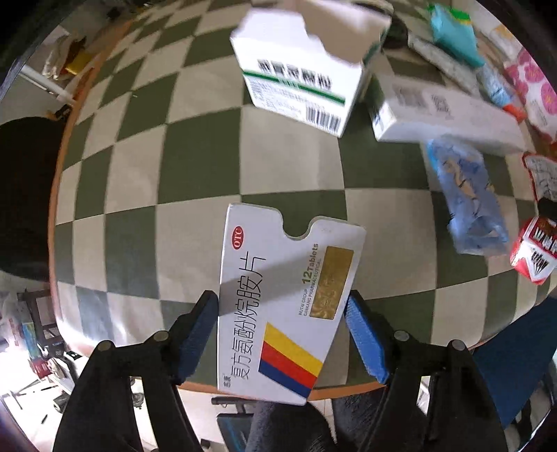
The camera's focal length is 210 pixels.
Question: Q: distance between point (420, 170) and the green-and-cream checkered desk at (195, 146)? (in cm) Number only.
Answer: 22.5

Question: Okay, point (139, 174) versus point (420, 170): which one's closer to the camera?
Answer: point (420, 170)

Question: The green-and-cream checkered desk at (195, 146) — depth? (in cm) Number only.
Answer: 19.0

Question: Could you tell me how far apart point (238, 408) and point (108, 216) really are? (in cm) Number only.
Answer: 112.1

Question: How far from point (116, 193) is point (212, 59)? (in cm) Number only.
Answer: 20.8

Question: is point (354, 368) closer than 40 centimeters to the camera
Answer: Yes

